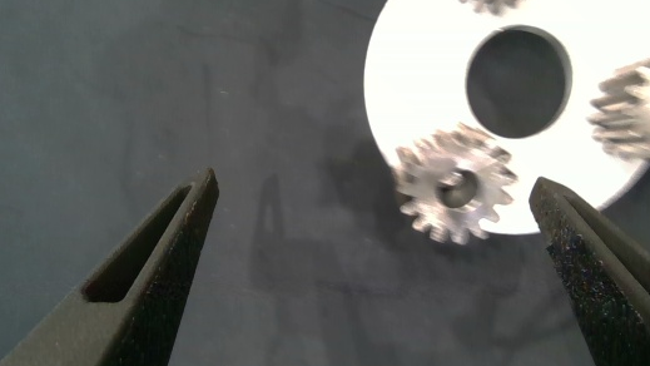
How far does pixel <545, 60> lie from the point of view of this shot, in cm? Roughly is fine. about 19 centimetres
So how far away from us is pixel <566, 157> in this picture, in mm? about 181 millimetres
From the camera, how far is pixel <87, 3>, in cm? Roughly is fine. about 20 centimetres
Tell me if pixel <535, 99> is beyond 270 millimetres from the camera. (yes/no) no
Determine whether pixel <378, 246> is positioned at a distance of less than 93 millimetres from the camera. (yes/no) no
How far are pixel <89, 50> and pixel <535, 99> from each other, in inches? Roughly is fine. about 8 inches
